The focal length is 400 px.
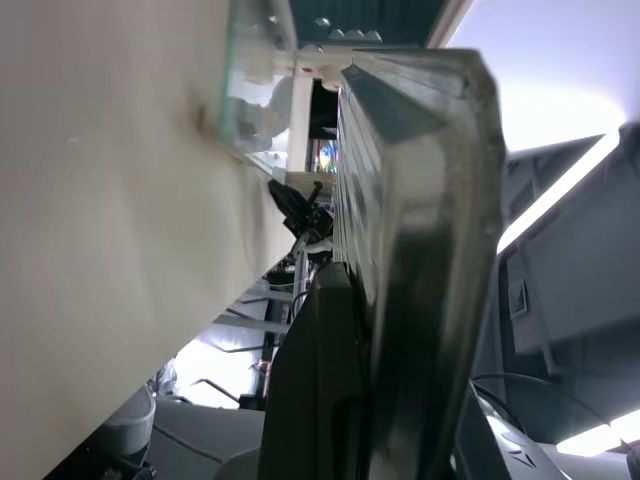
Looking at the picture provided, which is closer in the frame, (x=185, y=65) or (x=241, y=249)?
(x=185, y=65)

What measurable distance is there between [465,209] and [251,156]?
31.7cm

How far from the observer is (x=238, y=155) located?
1.036 ft

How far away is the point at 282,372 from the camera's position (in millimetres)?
63

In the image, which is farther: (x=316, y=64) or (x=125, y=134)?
(x=316, y=64)

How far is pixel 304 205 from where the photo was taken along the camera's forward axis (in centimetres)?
43.0

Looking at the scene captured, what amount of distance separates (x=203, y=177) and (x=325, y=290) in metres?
0.203

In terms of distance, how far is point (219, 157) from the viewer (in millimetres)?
274

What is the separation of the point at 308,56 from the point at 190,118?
0.277 metres

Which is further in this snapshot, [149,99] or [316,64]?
[316,64]

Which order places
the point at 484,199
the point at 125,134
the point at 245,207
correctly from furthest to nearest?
the point at 245,207, the point at 125,134, the point at 484,199

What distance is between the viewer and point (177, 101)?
210 millimetres

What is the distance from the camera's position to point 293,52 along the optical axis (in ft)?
1.402

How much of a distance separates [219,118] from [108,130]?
108 mm

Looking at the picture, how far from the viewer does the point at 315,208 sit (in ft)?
1.416

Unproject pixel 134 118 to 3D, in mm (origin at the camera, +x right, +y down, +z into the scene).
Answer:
(-84, -56, 177)

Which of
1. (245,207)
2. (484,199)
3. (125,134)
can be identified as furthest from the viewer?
(245,207)

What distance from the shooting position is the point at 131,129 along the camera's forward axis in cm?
17.6

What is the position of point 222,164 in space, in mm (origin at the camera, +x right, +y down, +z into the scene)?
(-70, -55, 281)

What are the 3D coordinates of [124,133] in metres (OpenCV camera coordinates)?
(-0.086, -0.048, 0.172)

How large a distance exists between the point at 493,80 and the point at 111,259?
17.0 cm

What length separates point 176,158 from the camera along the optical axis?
0.217m

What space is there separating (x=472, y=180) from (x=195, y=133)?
21.3 centimetres
